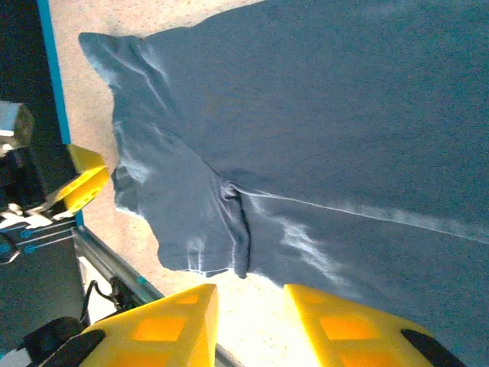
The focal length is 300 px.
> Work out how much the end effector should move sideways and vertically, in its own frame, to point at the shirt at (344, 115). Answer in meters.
right: 0.058m, up: 0.031m
